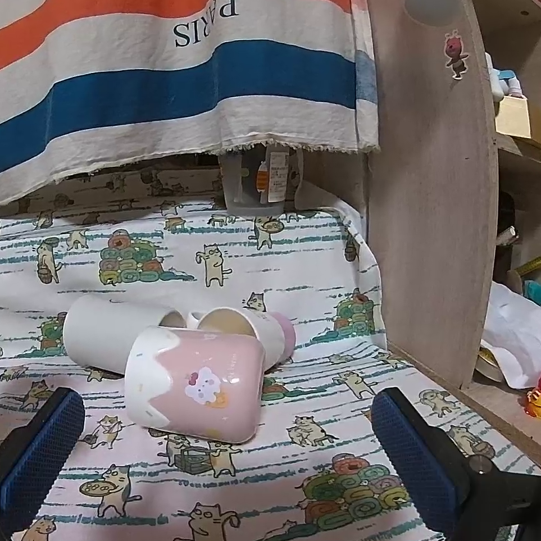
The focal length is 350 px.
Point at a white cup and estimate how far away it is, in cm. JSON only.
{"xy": [112, 335], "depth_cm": 32.1}
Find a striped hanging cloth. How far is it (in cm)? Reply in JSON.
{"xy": [95, 35], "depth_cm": 28.3}
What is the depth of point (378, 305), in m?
0.418
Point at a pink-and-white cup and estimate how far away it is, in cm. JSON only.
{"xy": [196, 389], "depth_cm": 22.1}
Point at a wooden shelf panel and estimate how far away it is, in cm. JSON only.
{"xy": [426, 192], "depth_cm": 30.9}
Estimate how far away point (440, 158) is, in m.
0.278
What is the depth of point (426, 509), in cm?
6.5
